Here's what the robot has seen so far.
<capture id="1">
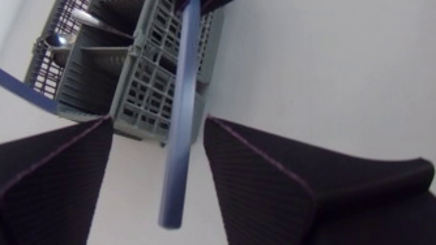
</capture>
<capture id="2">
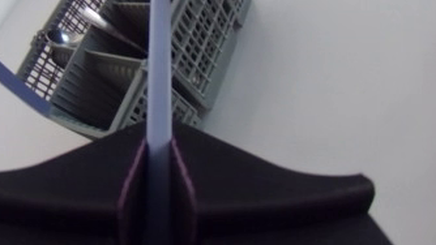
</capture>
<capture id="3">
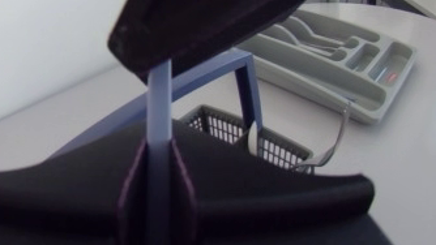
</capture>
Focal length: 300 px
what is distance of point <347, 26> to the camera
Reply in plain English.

Point <347, 26> lies at roughly 25.2 in from the camera.

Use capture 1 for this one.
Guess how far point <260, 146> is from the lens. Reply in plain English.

The distance from the camera to point <260, 146> is 3.0 in.

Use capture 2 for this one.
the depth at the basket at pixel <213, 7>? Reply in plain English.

The basket at pixel <213, 7> lies at roughly 9.6 in from the camera.

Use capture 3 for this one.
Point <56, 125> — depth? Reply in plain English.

Seen from the camera, point <56, 125> lies at a depth of 21.0 in.

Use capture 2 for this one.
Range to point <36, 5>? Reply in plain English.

Seen from the camera, point <36, 5> lies at a depth of 19.8 in.

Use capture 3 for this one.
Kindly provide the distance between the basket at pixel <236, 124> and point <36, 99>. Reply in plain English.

The distance of the basket at pixel <236, 124> from point <36, 99> is about 21.3 in.

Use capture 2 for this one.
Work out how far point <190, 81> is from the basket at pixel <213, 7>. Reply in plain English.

The distance of point <190, 81> from the basket at pixel <213, 7> is about 2.7 in.

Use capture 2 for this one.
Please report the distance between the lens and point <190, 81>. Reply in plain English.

The estimated depth of point <190, 81> from the camera is 9.5 in.

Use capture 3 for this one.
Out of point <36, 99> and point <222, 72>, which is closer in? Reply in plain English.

Between point <36, 99> and point <222, 72>, the one more in the foreground is point <222, 72>.

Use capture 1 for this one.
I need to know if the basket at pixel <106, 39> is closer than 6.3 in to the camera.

No.

